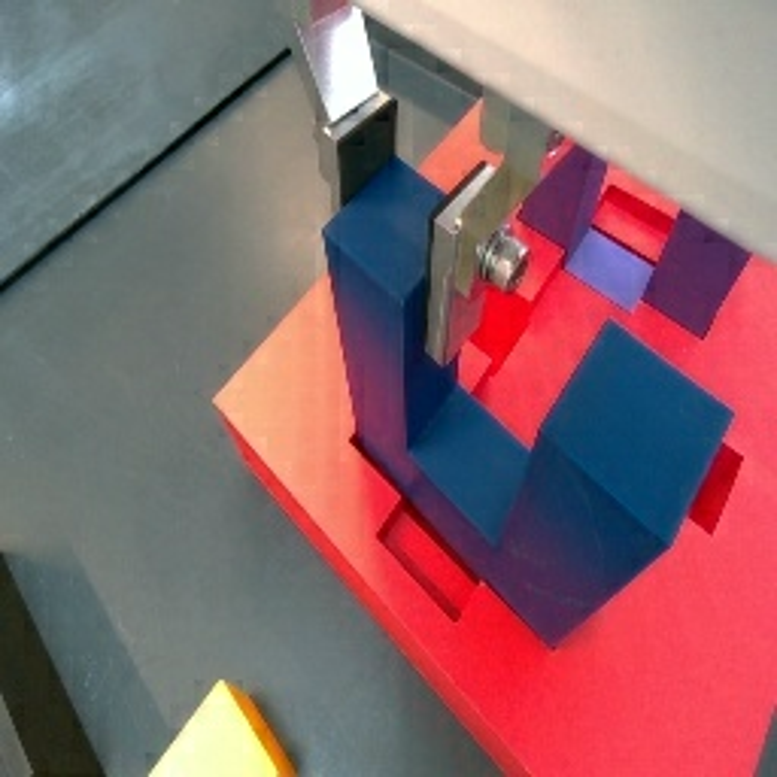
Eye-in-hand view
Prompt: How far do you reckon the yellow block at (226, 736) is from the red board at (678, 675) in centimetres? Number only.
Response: 16.9

